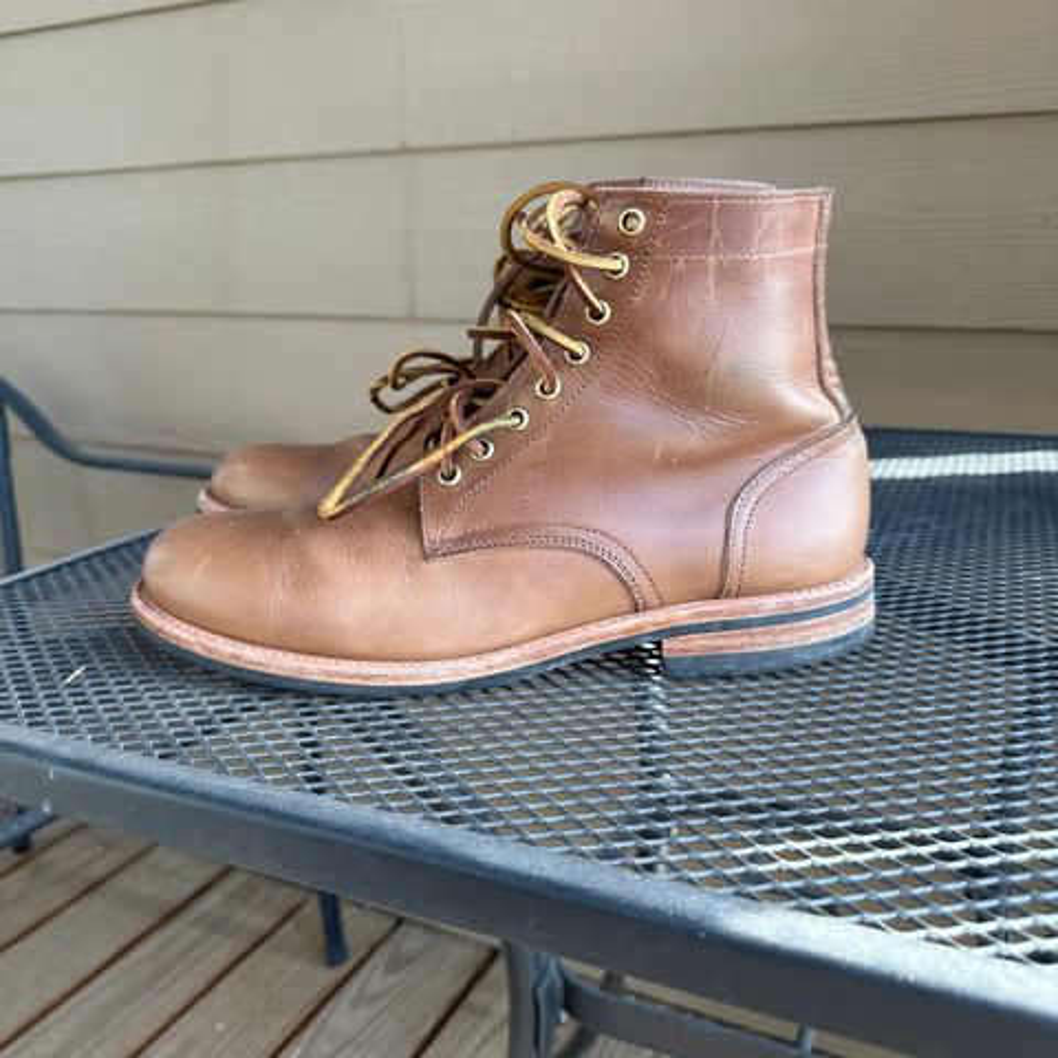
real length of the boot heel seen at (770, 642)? around 8.8 centimeters
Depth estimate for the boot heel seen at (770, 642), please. around 60.7 centimeters
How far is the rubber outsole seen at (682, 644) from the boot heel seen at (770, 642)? around 3.6 centimeters
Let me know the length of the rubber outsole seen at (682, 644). around 29.1 centimeters
